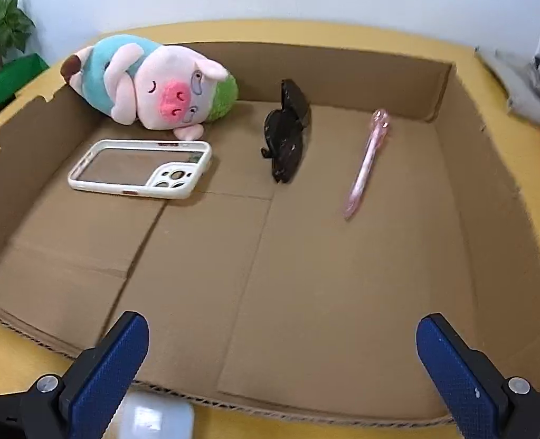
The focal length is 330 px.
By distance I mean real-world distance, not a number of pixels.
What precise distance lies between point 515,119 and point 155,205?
0.52 m

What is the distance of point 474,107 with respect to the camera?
9.17 inches

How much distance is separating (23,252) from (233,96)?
269mm

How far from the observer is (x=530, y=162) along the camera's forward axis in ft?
1.03

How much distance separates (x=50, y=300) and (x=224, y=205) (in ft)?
0.55

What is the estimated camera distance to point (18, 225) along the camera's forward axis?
263mm

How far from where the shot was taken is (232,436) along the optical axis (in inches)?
6.11

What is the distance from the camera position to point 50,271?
0.23 meters

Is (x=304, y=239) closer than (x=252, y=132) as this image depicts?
Yes

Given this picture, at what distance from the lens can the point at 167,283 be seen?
0.725ft

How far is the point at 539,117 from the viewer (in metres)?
0.36

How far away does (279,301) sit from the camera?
20.9cm

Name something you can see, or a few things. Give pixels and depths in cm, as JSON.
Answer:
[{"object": "shallow cardboard box", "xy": [499, 226], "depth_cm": 18.0}, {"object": "pink pen", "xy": [367, 162], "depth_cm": 28.5}, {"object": "white phone case", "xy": [140, 170], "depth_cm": 30.3}, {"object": "pig plush", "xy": [150, 89], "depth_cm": 28.7}, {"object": "white earbud case", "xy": [155, 432], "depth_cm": 14.1}]

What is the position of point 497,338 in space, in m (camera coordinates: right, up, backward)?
(0.141, -0.074, -0.155)

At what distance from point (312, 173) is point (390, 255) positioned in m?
0.11

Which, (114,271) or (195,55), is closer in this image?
(114,271)

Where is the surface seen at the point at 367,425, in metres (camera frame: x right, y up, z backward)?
(0.055, -0.120, -0.154)

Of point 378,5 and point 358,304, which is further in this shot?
point 378,5
